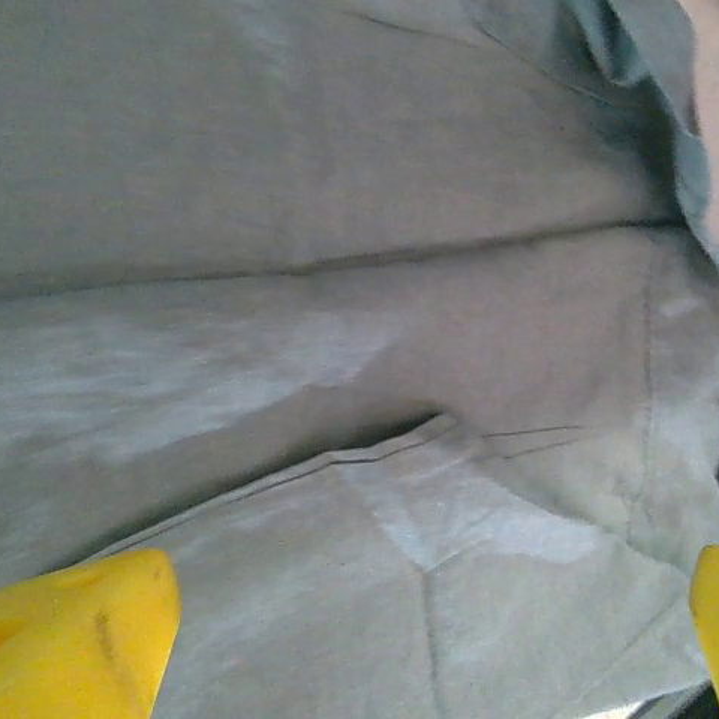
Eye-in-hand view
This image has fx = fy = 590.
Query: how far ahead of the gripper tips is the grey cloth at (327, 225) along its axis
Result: 12.2 cm
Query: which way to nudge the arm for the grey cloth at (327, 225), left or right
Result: left
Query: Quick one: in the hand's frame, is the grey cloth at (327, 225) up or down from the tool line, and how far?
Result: up: 2.8 cm
